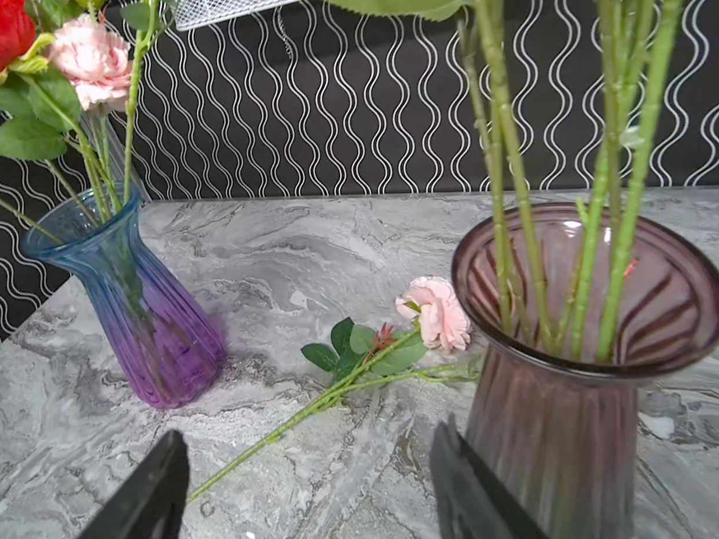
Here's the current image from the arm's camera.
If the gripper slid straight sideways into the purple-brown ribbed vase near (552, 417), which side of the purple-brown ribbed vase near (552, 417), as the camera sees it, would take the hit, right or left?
left
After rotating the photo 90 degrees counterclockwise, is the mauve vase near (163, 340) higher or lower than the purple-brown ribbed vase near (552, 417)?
lower
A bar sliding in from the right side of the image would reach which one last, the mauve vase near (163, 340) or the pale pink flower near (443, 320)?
the mauve vase
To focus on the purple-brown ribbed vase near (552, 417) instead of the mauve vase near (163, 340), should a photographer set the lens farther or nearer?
nearer
